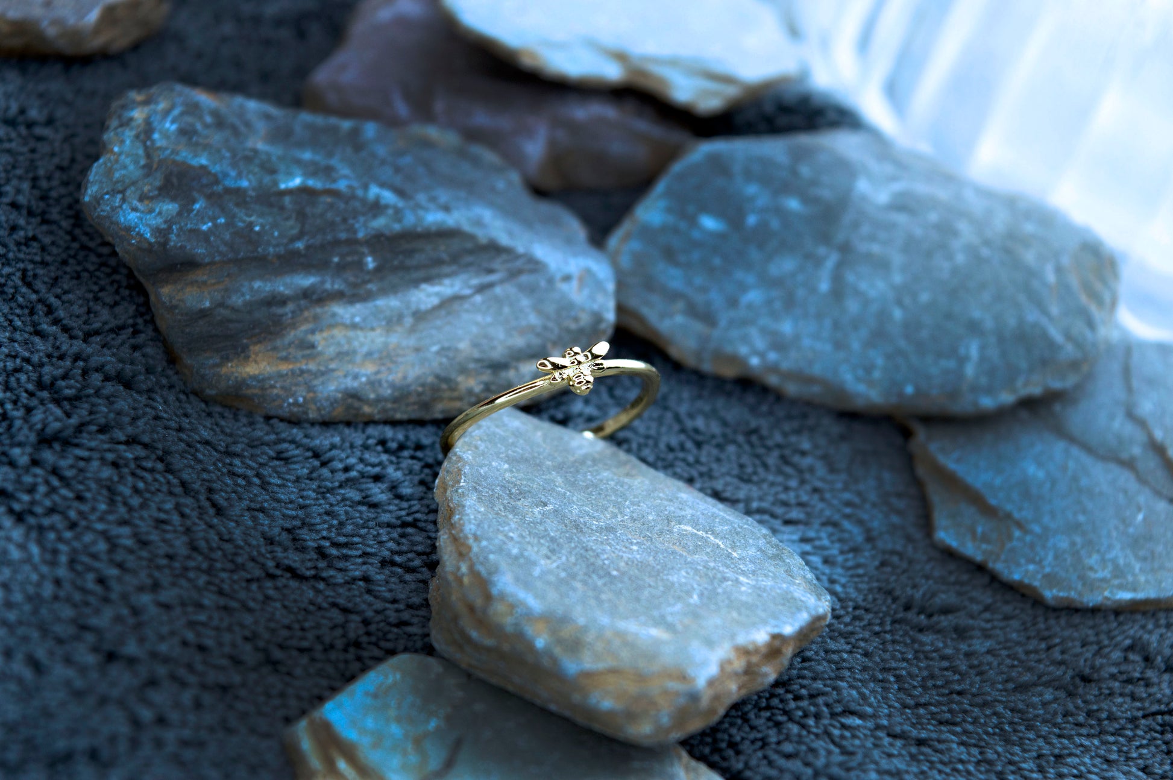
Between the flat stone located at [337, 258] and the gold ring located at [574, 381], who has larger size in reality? The flat stone.
